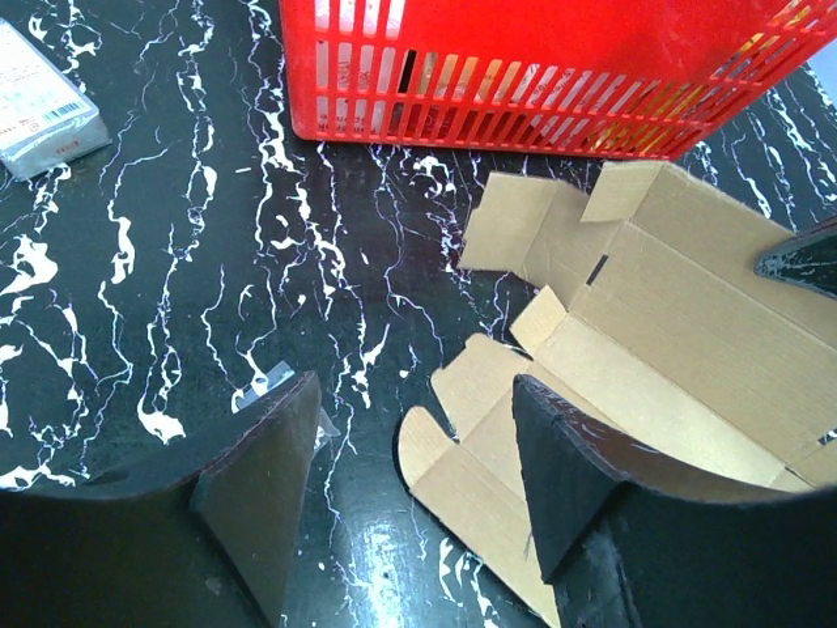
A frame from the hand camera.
the cardboard at (651, 326) lateral side = right
the basket at (620, 79) lateral position vs fingertips = right by 154 mm
end effector to the basket at (620, 79) axial = 312 mm
fingertip plane to the cardboard at (651, 326) = 147 mm
